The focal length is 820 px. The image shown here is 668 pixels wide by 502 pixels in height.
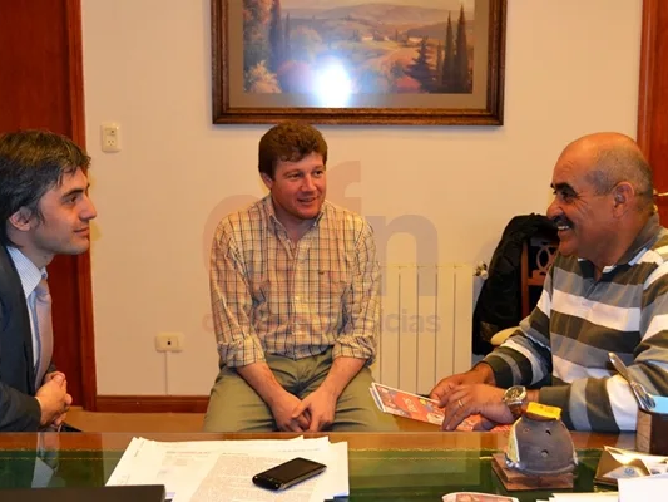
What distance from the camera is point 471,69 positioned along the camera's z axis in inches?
139

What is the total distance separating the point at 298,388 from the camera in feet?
8.19

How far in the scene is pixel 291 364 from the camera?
2.51 metres

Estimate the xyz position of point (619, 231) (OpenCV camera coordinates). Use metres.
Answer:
(0.65, -0.04, 1.86)

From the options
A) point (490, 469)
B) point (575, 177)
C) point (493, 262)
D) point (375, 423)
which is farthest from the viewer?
point (493, 262)

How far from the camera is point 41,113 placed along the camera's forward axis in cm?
356

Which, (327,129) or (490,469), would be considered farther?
(327,129)

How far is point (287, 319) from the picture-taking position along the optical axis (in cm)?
254

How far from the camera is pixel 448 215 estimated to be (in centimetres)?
363

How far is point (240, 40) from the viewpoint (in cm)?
349

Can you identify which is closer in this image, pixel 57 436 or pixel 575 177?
pixel 57 436

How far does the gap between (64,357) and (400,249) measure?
62.9 inches

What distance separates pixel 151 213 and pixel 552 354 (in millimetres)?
2107

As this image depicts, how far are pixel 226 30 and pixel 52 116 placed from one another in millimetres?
850

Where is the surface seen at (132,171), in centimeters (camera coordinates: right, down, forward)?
(-88, -35, 357)

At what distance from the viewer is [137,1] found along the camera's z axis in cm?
349

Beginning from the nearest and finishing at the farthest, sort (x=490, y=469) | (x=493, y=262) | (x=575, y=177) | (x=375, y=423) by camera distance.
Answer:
(x=490, y=469), (x=575, y=177), (x=375, y=423), (x=493, y=262)

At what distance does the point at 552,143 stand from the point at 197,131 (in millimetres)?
1554

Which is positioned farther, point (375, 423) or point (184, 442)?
point (375, 423)

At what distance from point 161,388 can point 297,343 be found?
1411mm

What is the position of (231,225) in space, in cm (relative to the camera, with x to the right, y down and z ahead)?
(-32, -8, 256)

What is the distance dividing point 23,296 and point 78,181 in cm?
38

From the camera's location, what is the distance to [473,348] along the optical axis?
11.9ft
